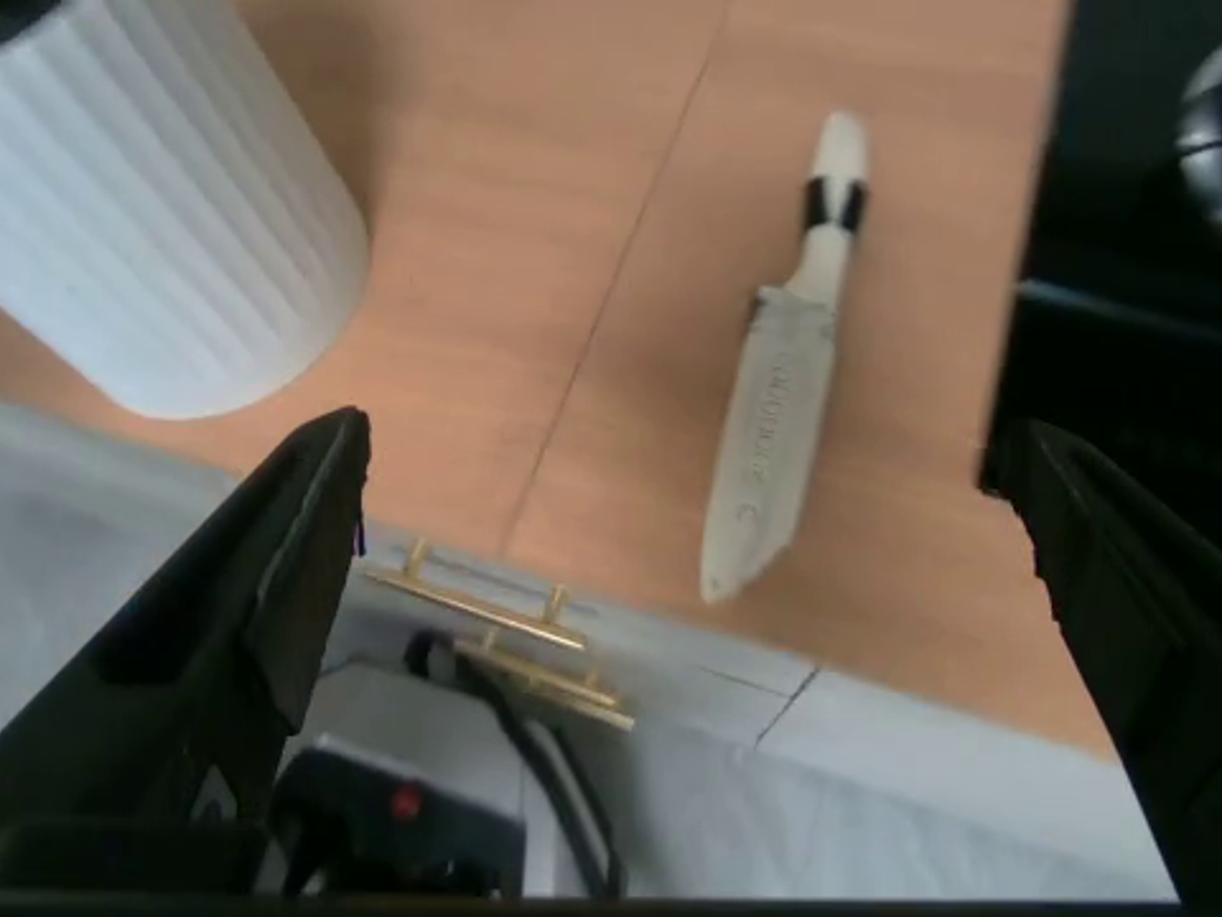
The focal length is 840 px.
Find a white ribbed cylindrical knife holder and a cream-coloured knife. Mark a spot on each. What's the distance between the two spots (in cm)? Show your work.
White ribbed cylindrical knife holder: pixel (98, 192), depth ≈ 29.1 cm
Cream-coloured knife: pixel (790, 373), depth ≈ 39.0 cm
Difference in the image plane ≈ 26.6 cm
Depth difference = 39.0 − 29.1 = 9.9 cm
Total distance = √(difference in the image plane² + depth difference²) = √(26.6² + 9.9²) = 28.4 cm
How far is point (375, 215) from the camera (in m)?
0.453
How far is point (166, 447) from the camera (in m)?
0.411
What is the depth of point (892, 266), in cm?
42.4
